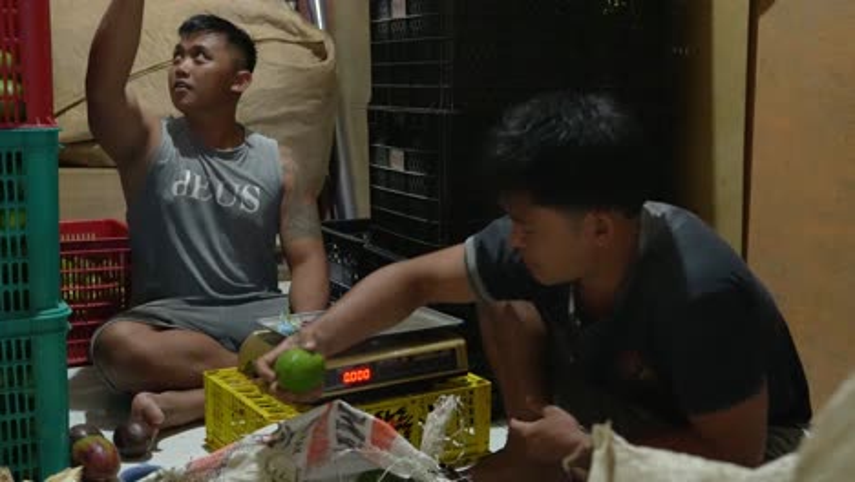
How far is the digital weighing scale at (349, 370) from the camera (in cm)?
156.6
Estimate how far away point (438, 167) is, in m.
1.92
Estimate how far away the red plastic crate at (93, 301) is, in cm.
203.5
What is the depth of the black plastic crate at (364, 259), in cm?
222.3
